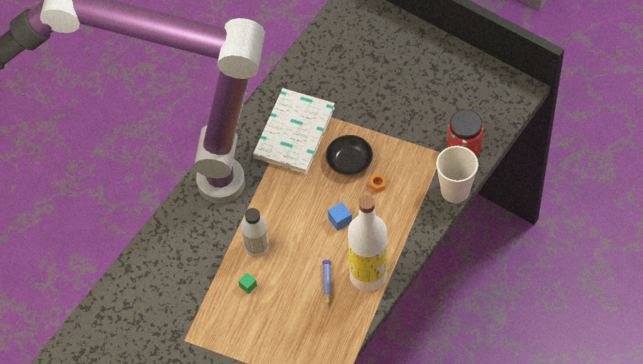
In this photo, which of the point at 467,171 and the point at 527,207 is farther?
the point at 527,207

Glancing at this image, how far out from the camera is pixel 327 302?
11.405ft

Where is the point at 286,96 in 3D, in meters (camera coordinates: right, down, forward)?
(-0.074, -0.184, 3.719)

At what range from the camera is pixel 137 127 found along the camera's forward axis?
444.1 centimetres

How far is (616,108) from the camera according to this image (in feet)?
14.505

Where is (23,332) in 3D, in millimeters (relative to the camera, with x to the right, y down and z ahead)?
(-719, 363, 4158)

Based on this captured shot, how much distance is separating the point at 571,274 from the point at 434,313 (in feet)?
1.142

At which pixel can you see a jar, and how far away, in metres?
[465, 130], 3.570 metres

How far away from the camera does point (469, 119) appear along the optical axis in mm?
3583

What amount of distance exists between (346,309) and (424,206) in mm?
286

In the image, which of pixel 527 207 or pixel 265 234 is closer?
pixel 265 234

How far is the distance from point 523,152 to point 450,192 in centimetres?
51.7

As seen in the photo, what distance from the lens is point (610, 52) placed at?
4507mm

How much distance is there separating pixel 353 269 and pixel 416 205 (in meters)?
0.238

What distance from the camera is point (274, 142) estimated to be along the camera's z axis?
12.012 ft

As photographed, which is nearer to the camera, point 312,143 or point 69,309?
point 312,143

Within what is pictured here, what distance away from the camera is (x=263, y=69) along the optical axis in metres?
4.518

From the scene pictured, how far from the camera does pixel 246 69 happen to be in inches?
124.73
